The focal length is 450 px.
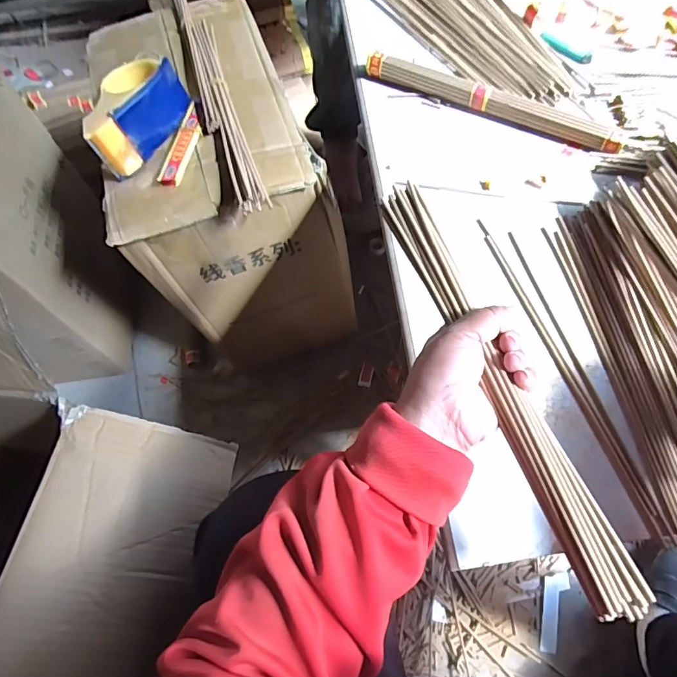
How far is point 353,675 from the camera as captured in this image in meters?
0.25

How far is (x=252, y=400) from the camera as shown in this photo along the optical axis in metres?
0.86

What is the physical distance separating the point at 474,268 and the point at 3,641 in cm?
51.4

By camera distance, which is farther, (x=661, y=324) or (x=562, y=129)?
(x=562, y=129)

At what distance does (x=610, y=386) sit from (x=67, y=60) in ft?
5.39

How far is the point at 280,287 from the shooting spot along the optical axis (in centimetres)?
73.0

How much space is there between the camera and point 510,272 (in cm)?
43.7

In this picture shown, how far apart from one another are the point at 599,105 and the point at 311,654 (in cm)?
62.0

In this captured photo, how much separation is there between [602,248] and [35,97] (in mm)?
1370

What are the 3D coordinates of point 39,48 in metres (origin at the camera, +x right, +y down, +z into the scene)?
(-0.845, -0.821, 1.472)

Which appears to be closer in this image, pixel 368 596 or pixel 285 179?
pixel 368 596

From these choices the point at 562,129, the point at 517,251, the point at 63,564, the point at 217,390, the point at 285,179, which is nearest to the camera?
the point at 63,564

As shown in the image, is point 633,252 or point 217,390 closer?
point 633,252

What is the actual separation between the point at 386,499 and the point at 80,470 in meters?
0.31

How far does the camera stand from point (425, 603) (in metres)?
0.67

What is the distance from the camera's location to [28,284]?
71.9cm

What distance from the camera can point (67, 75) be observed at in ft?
4.53

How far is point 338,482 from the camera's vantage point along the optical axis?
0.27m

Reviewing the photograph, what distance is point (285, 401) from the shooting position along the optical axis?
90.0 centimetres

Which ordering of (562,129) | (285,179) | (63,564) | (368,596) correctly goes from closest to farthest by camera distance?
(368,596) → (63,564) → (562,129) → (285,179)

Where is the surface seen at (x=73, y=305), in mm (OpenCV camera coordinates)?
(-437, -50, 810)

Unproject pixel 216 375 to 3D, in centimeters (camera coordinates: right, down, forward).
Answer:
(-23.6, 7.8, 91.8)

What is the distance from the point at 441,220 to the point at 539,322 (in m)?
0.15
